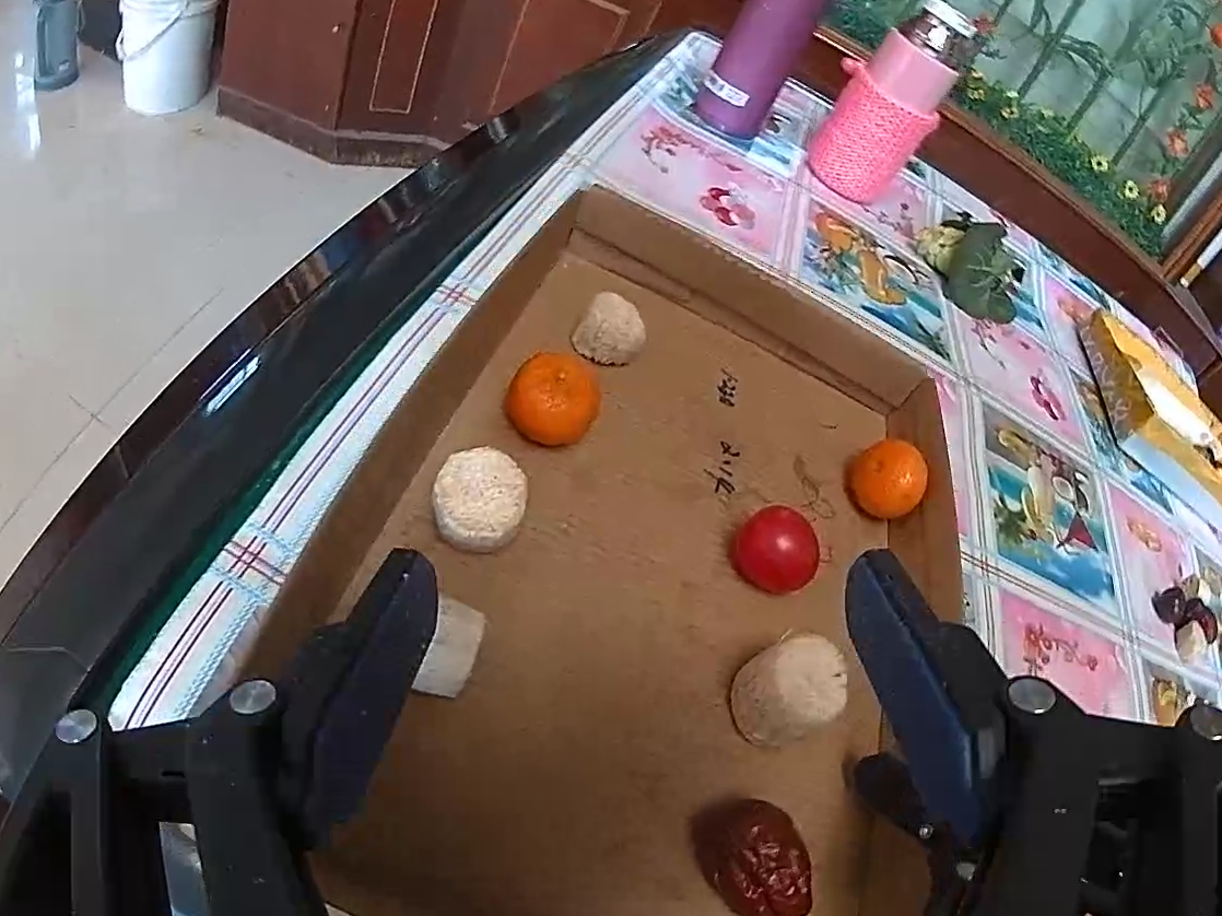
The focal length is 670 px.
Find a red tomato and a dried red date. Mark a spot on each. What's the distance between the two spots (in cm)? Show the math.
Red tomato: at (775, 547), depth ≈ 22.3 cm
Dried red date: at (753, 864), depth ≈ 14.5 cm
Gap in the image plane ≈ 7.5 cm
Depth gap = 22.3 − 14.5 = 7.8 cm
Straight-line distance = √(gap in the image plane² + depth gap²) = √(7.5² + 7.8²) = 10.8 cm
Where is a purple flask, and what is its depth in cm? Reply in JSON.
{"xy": [783, 14], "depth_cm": 45.9}
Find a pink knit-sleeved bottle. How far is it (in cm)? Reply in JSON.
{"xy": [888, 113], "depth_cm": 47.8}
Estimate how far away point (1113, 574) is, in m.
0.348
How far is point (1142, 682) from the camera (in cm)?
29.1
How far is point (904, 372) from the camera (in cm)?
32.6
